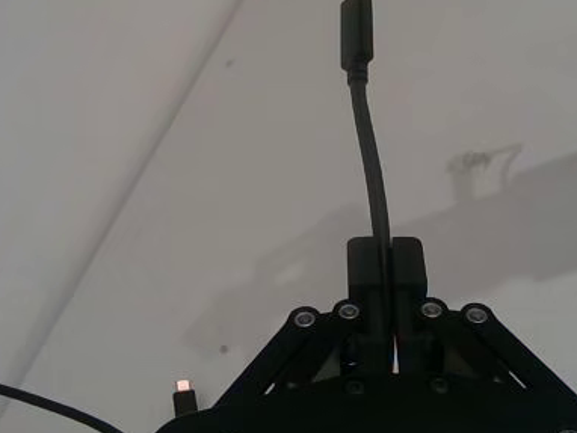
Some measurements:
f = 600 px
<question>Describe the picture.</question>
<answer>A black robotic gripper is seen above a pale surface, with a dark cable between its fingers and another cable and a small plug near the lower left.</answer>
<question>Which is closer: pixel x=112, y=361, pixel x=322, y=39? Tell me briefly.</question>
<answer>Of pixel x=112, y=361 and pixel x=322, y=39, the shallower in depth is pixel x=112, y=361.</answer>
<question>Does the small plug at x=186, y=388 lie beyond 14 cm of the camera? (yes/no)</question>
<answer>yes</answer>
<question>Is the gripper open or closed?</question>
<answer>The gripper is closed around a cable.</answer>
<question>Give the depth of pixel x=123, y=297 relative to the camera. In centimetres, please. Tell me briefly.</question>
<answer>Along the camera's viewing axis, pixel x=123, y=297 is 40.3 cm out.</answer>
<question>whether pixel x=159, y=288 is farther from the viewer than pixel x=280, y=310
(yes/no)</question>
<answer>yes</answer>
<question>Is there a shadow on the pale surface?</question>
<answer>Yes, there is.</answer>
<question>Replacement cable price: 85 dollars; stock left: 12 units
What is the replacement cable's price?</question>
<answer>85 dollars</answer>
